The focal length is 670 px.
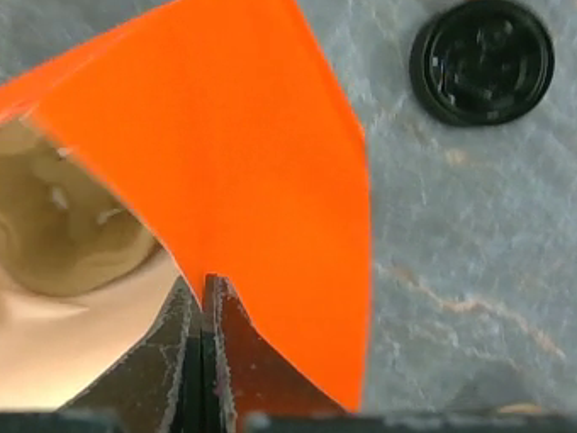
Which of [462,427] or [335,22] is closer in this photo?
[462,427]

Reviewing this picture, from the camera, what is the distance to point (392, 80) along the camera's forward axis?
50.1cm

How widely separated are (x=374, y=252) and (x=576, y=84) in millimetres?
221

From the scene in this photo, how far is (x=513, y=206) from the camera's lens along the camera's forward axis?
0.539 meters

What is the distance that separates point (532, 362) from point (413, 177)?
0.179 metres

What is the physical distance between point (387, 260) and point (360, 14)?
0.182 meters

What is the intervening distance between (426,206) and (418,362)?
117 mm

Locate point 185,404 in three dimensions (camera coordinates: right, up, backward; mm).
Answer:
(-12, -22, -79)

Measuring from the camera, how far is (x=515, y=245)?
1.773 ft

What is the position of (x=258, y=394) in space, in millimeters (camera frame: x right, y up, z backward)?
(-4, -22, -83)

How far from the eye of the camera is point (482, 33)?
1.570 ft

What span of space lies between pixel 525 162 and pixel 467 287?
110 millimetres

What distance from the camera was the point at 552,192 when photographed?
0.551 m

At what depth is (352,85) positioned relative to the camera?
490 millimetres

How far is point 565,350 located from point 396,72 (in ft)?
0.861

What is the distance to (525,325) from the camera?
545 millimetres

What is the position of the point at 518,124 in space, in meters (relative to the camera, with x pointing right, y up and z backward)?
(0.178, 0.072, -0.539)

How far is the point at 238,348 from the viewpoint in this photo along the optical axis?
0.099 m

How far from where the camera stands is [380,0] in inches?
19.54
